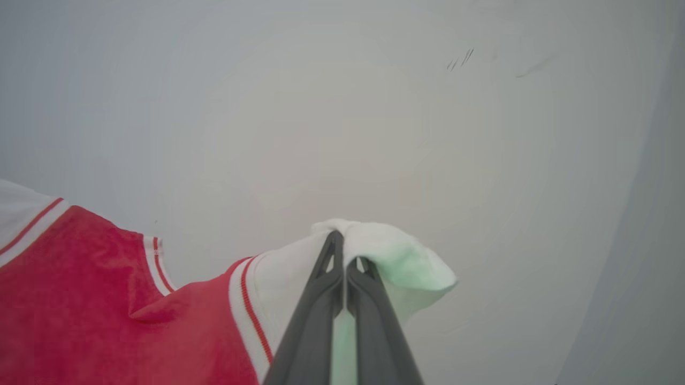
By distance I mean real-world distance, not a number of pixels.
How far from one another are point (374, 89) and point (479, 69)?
5.48 inches

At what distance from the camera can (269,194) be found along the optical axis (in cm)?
41.8

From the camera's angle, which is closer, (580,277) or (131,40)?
(580,277)

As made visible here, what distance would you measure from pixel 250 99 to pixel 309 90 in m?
0.090

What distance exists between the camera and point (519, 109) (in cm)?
34.6

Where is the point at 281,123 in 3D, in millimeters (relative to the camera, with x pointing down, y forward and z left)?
(-102, 391, 89)

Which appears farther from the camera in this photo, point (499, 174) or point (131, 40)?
point (131, 40)

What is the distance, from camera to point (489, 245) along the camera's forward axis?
0.367 meters

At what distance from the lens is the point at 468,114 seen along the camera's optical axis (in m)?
0.353

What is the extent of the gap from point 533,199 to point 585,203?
0.219 ft

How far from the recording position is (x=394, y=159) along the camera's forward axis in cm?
37.5

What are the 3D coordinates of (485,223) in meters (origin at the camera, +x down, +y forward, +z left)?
(0.042, 0.363, -0.197)

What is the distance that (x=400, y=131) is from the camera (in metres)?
0.370

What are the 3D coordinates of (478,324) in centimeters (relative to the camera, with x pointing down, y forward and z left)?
(19.8, 39.4, -20.4)

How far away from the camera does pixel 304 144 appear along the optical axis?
1.281 feet

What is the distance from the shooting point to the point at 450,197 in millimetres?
368

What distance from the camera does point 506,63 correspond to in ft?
1.122

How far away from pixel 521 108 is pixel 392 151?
0.176 meters

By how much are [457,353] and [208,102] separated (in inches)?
21.53
